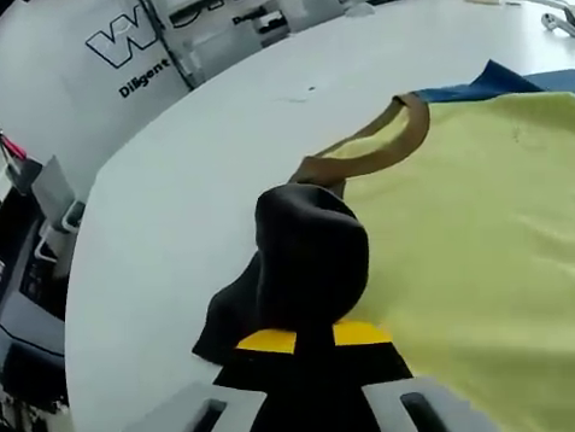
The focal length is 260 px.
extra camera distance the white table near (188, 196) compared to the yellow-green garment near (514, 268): 18.4cm.
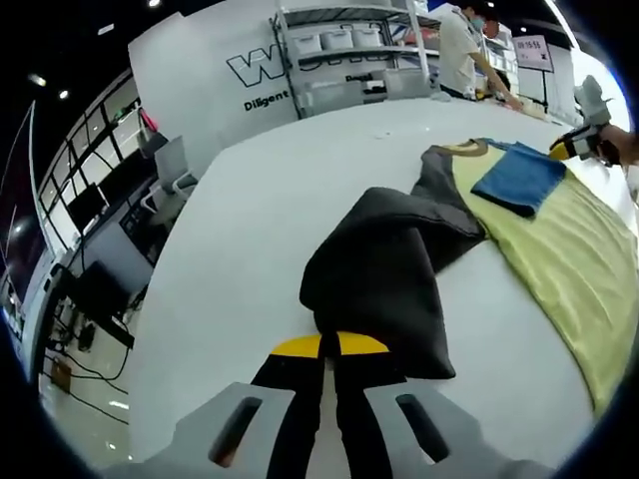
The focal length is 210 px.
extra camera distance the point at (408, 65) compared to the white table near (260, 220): 184.3cm.
